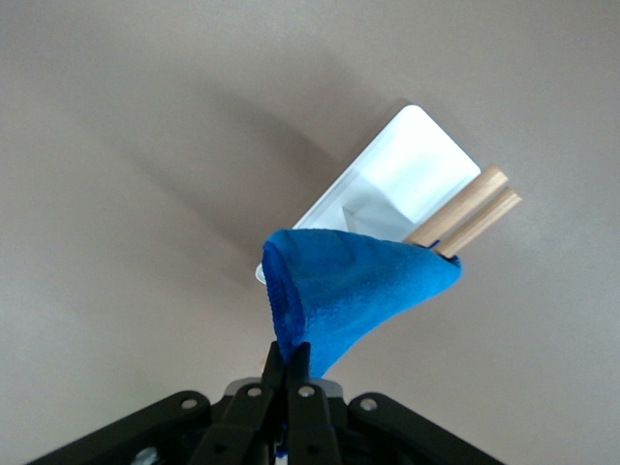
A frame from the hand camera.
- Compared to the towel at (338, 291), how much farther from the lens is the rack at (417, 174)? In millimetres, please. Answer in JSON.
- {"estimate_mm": 210}
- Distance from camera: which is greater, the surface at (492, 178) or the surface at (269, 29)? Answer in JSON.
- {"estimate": "surface at (269, 29)"}
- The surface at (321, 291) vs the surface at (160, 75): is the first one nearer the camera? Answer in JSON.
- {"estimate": true}
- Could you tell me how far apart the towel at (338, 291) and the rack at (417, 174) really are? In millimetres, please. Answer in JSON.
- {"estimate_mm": 245}
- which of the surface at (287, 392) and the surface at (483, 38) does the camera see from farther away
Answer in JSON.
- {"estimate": "surface at (483, 38)"}
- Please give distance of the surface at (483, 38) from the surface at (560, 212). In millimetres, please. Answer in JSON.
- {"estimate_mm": 208}
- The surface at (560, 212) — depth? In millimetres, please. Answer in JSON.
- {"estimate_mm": 408}
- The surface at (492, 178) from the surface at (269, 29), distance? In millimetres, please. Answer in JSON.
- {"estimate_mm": 217}
